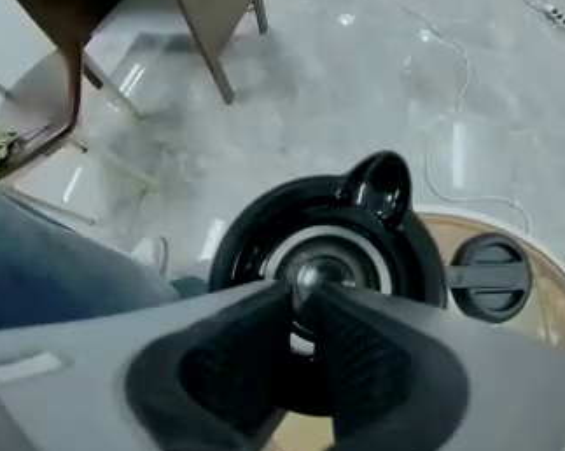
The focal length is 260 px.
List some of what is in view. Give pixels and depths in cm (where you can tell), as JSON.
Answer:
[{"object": "round table", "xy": [564, 310]}, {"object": "black lid", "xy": [488, 277], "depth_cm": 22.3}, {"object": "teapot", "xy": [331, 250]}]

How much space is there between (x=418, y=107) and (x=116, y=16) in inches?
54.72

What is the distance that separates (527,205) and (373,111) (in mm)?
636

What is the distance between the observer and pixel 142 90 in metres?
1.011

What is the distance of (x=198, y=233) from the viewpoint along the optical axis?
0.839 metres

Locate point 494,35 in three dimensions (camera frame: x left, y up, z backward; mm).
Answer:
(-1030, 843, -811)

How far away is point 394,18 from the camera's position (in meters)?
0.904

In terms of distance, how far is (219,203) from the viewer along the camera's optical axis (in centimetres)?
84.9

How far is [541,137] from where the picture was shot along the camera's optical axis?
0.710m

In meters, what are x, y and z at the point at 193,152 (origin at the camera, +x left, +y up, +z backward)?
(0.326, 0.251, -0.900)

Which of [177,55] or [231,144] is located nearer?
[231,144]

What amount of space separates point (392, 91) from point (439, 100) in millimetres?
187

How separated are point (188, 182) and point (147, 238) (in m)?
0.234

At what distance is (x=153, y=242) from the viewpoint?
2.749ft

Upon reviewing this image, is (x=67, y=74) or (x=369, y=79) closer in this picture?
(x=67, y=74)

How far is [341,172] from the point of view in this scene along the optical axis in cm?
80.5

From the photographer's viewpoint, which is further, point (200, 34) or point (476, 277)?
point (200, 34)

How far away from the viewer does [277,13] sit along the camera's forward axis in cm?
100.0
